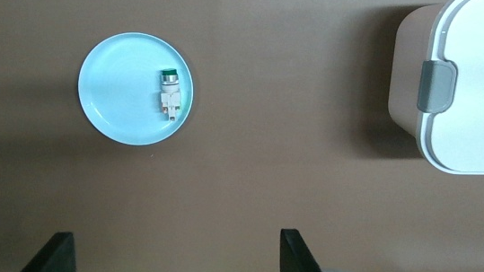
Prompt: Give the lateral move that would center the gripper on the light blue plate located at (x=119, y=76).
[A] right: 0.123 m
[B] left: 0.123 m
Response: [B] left: 0.123 m

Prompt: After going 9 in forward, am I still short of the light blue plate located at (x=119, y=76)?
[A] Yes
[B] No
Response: [A] Yes

